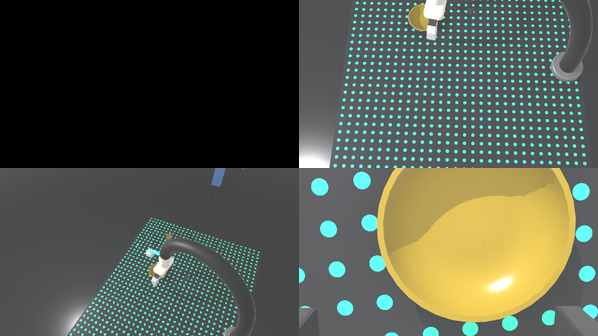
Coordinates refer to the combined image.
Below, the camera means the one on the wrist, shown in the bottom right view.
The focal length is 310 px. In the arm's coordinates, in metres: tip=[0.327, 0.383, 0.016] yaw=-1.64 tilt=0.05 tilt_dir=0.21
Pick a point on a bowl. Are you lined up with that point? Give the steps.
Bowl: at (476, 223)
Where the gripper would land: (437, 314)
Error right in the image ≈ 0.021 m
Error up in the image ≈ 0.043 m
Image right, in the arm's axes = (cos(yaw), sin(yaw)) = (cos(-1.64), sin(-1.64)) = (-0.069, -0.998)
Image up, in the arm's axes = (-sin(yaw), cos(yaw)) = (0.998, -0.069)
Move = error right × image right + error up × image up = 0.021 × (-0.069, -0.998) + 0.043 × (0.998, -0.069) = (0.041, -0.024) m
Goal = tip + move = (0.327, 0.383) + (0.041, -0.024) = (0.368, 0.359) m
Length of the move = √(0.041² + (-0.024)²) = 0.048 m
Lined up (within 0.02 m)? 0.048 ≥ 0.02, so no
